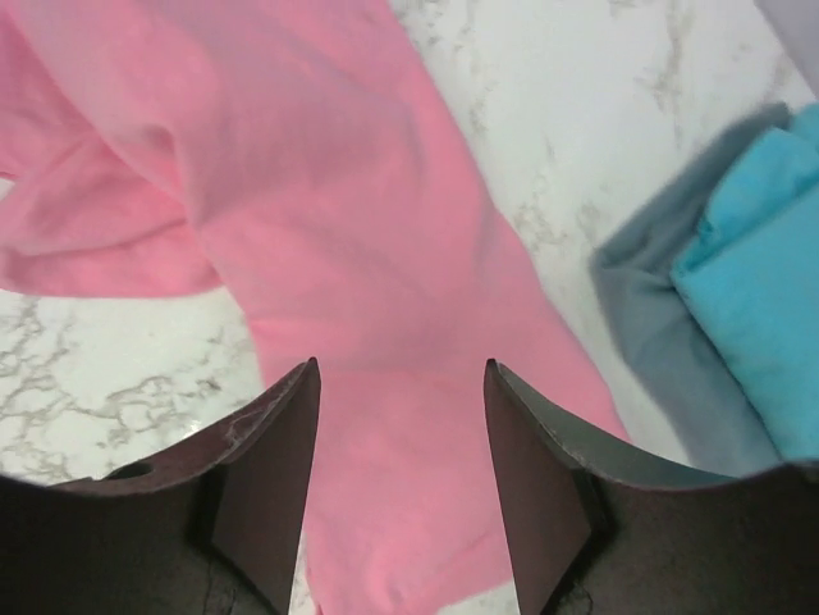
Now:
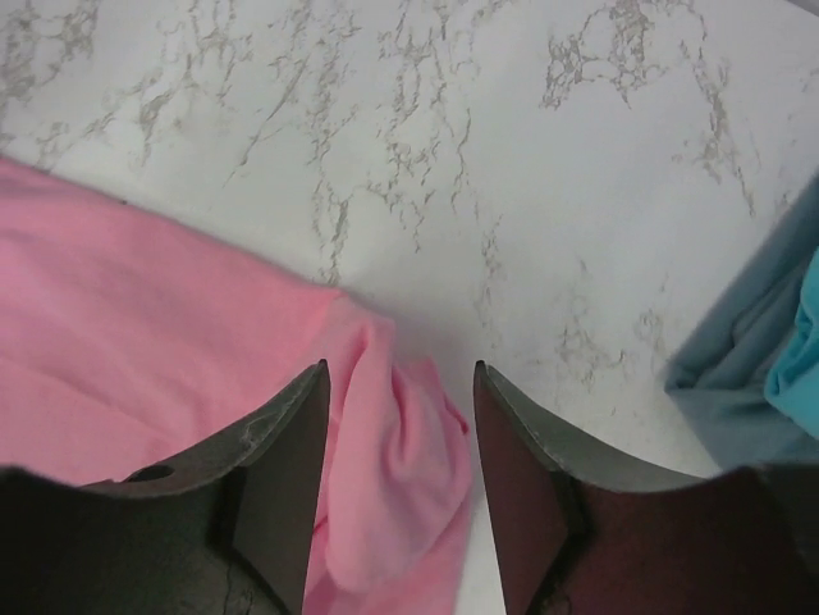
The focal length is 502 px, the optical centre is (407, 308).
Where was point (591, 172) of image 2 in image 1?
[574, 69]
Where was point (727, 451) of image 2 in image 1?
[625, 326]
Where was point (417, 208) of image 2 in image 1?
[421, 49]
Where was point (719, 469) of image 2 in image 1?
[610, 343]
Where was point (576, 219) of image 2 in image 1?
[553, 107]
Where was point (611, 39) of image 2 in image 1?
out of view
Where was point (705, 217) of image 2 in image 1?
[646, 138]
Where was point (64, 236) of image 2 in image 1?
out of view
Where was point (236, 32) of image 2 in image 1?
out of view
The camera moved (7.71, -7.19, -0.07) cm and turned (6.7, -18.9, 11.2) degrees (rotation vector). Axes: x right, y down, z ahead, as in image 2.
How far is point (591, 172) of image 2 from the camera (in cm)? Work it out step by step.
Same point in image 1: (574, 69)
Lens distortion: small
Corrected for the turn = (574, 69) rotated by (-6.7, 18.9, -11.2) degrees = (717, 58)
Disparity in x = 717 − 591 = 126 px
Pixels from centre = 717 − 407 = 310 px
Depth = (focal length × move right − pixels from centre × move ahead) / disparity = (502 × 7.71 − 310 × (-0.07)) / 126 = (3870.42 − (-21.7)) / 126 = 3892.12 / 126 = 30.9 cm
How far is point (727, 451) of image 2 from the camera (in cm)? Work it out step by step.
Same point in image 1: (625, 326)
Lens distortion: small
Corrected for the turn = (625, 326) rotated by (-6.7, 18.9, -11.2) degrees = (872, 324)
Disparity in x = 872 − 727 = 145 px
Pixels from centre = 872 − 407 = 465 px
Depth = (focal length × move right − pixels from centre × move ahead) / disparity = (502 × 7.71 − 465 × (-0.07)) / 145 = (3870.42 − (-32.55)) / 145 = 3902.97 / 145 = 26.9 cm
